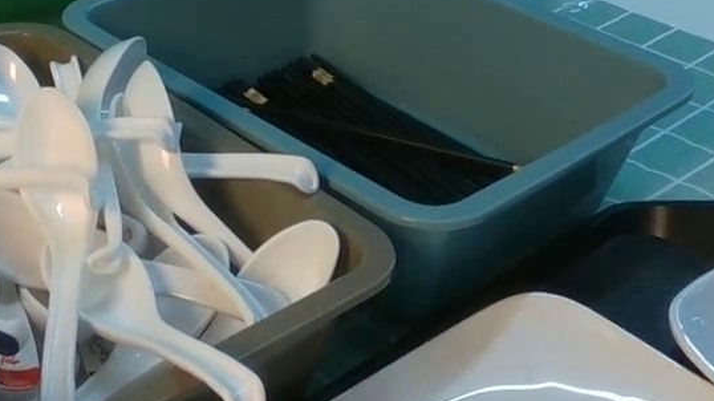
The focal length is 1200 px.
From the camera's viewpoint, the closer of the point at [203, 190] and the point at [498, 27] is the point at [203, 190].
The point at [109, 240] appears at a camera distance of 19.5 inches.
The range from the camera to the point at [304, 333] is 18.7 inches.
